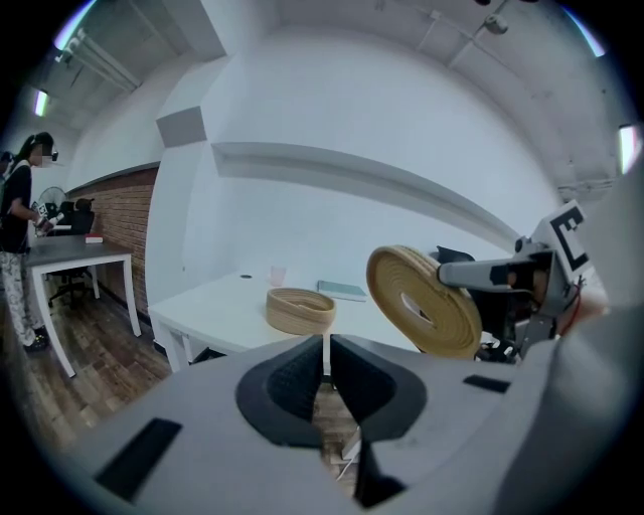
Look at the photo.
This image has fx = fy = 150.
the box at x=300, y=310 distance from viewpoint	369 mm
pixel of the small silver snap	Not in this picture
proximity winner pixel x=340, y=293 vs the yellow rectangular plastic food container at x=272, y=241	No yellow rectangular plastic food container in view
